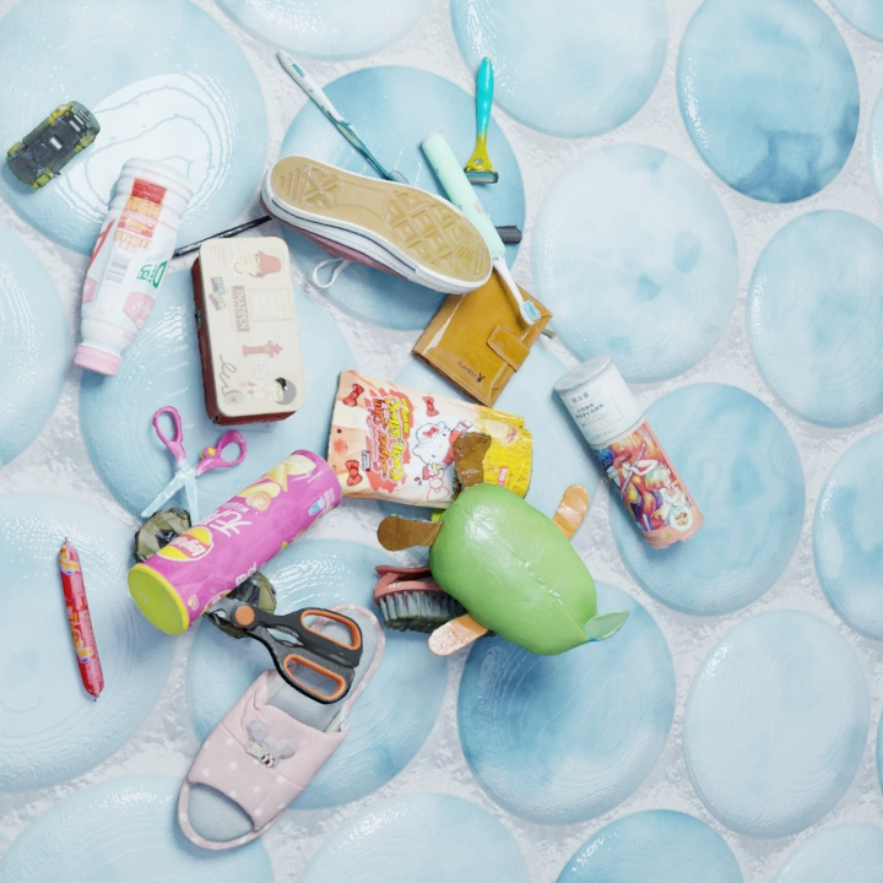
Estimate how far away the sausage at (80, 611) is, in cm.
103.6
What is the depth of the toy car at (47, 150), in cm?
102.4
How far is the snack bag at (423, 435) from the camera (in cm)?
114.4
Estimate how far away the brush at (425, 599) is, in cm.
115.3
